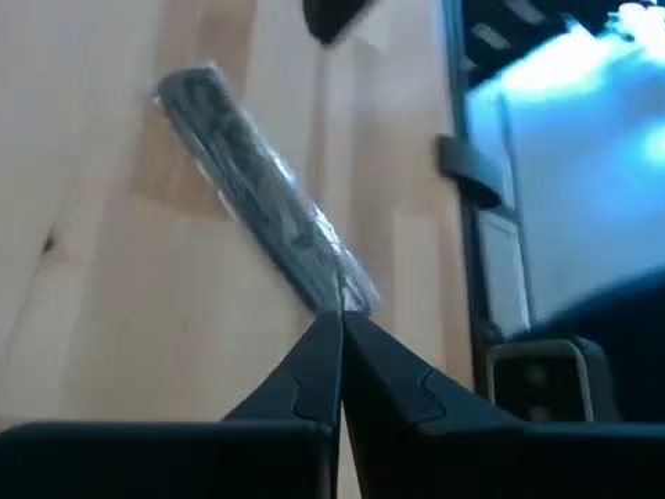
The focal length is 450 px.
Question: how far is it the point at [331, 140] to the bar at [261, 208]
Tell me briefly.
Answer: Best guess: 5.9 cm.

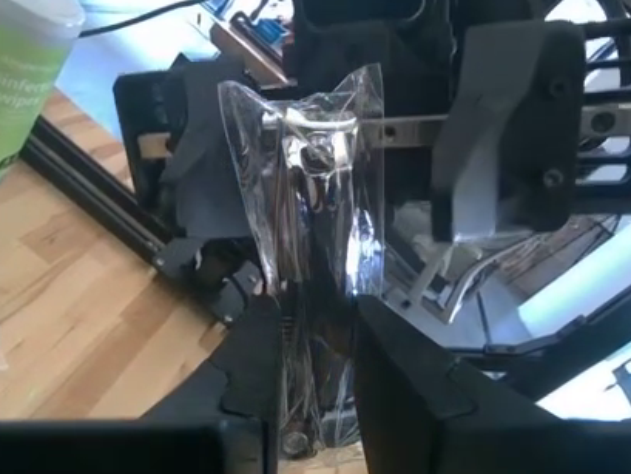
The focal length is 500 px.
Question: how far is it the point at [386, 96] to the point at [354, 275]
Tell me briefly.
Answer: Best guess: 9.3 cm.

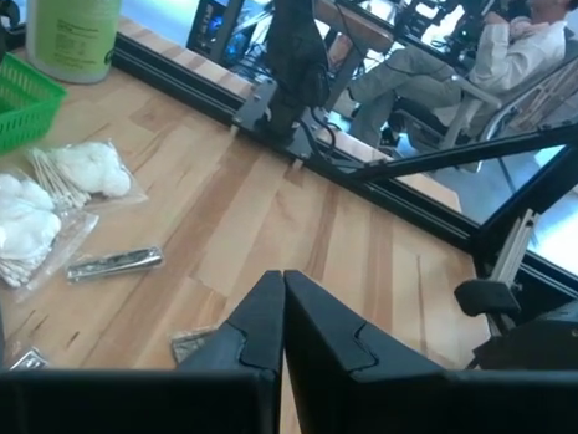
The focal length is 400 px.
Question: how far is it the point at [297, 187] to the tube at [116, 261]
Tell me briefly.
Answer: Best guess: 28.8 cm.

